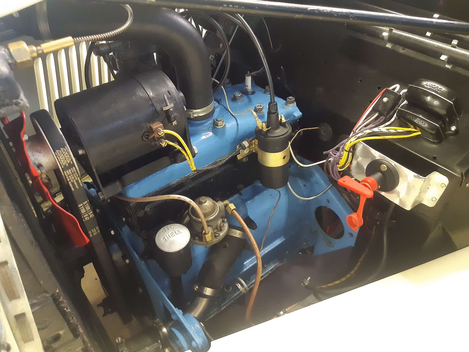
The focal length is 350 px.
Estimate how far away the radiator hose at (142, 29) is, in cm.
56.8
